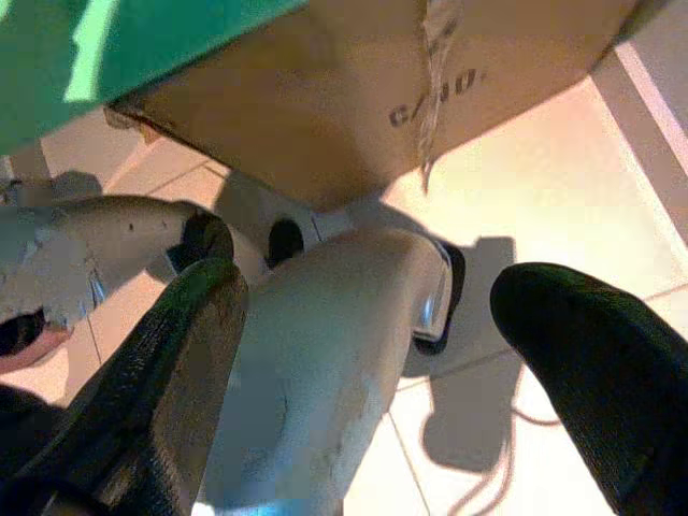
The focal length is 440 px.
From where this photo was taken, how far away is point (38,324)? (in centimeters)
about 30.2 centimeters
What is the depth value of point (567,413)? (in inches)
about 3.2 inches
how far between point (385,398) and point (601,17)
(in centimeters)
about 49.2 centimeters
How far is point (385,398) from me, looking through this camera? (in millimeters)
about 188 millimeters
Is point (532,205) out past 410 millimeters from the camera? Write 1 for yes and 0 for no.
1
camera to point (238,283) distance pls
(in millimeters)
about 97 millimeters
